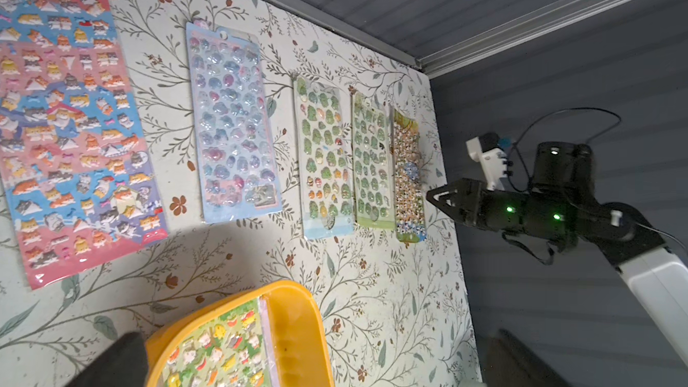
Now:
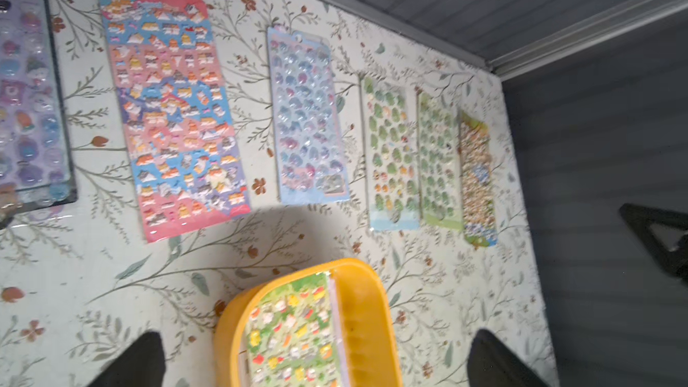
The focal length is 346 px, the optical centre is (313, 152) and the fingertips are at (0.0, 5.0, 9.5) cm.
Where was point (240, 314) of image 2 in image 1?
[156, 359]
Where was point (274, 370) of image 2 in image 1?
out of view
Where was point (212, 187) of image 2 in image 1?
[119, 213]
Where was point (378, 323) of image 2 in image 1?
[313, 340]
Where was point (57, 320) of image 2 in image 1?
out of view
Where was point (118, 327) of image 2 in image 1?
out of view
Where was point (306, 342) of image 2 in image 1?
[234, 374]
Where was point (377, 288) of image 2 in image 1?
[312, 306]
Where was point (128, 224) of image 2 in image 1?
[4, 269]
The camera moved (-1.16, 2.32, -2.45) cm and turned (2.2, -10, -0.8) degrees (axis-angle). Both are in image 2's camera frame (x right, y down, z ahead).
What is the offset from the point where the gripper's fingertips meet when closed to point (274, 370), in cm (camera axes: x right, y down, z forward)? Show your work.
Match in image 1: out of view, so can't triangulate
Depth ~ 29.5 cm
Right of the camera ~ -3.4 cm
Down from the camera ~ 17.4 cm
Offset = (right, down, depth) - fingertips = (-3.4, 17.4, 29.5) - (0.0, 5.0, 9.5) = (-3.4, 12.4, 20.0) cm
Between the fingers? no
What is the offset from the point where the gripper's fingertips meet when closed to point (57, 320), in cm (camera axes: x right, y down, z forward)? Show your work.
Match in image 1: out of view, so can't triangulate
Depth ~ 23.6 cm
Right of the camera ~ -17.6 cm
Down from the camera ~ 10.7 cm
Offset = (right, down, depth) - fingertips = (-17.6, 10.7, 23.6) - (0.0, 5.0, 9.5) = (-17.6, 5.7, 14.1) cm
Between the fingers? no
